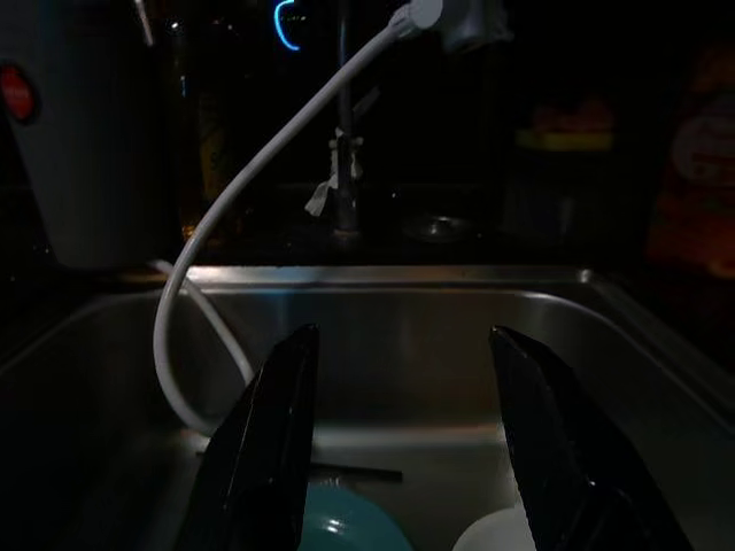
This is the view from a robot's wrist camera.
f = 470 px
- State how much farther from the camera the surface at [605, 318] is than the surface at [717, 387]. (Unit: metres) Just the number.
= 0.108
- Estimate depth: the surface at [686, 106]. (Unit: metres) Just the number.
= 0.420
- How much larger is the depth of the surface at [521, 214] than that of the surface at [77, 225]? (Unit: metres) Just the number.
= 0.103
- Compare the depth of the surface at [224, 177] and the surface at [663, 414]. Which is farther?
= surface at [224, 177]
